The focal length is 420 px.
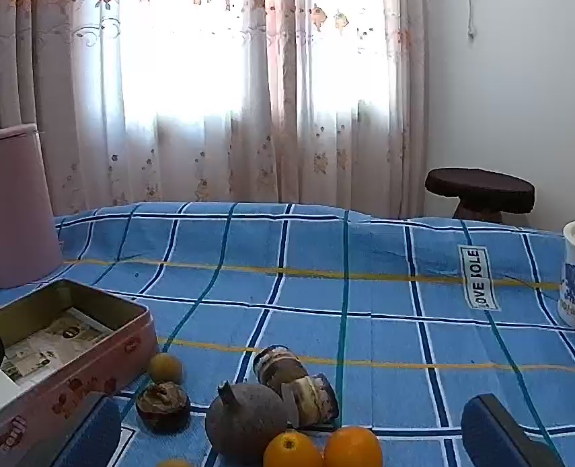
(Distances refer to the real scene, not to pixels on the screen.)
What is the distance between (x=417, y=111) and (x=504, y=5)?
923mm

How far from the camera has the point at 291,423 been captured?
0.250 meters

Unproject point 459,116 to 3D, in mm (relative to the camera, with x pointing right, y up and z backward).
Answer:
(1073, 757, -2373)

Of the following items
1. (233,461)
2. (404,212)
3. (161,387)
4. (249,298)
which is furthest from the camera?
(404,212)

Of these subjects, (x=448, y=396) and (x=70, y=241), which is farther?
(x=70, y=241)

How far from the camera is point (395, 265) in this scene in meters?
0.466

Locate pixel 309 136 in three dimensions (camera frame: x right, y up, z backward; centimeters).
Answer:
(9.6, 42.7, -178.2)

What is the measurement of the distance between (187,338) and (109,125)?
985mm

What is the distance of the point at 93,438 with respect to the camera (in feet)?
0.271

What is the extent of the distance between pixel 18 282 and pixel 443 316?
0.537 meters

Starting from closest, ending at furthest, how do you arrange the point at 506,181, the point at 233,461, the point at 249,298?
the point at 233,461
the point at 249,298
the point at 506,181

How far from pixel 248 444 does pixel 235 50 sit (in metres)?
1.466

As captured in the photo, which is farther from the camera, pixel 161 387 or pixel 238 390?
pixel 161 387

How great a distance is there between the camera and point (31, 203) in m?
0.488

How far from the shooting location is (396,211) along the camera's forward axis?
7.895 ft

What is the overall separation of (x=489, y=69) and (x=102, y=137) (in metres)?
2.181

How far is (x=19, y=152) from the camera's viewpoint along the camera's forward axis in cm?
45.9

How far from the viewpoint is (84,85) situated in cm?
105.4

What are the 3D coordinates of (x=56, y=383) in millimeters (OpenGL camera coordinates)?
(-159, -99, -238)

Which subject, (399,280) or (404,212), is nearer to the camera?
(399,280)

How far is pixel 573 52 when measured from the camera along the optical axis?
1775 millimetres

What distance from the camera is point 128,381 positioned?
0.298 metres

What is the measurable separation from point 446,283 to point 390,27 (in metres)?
2.070
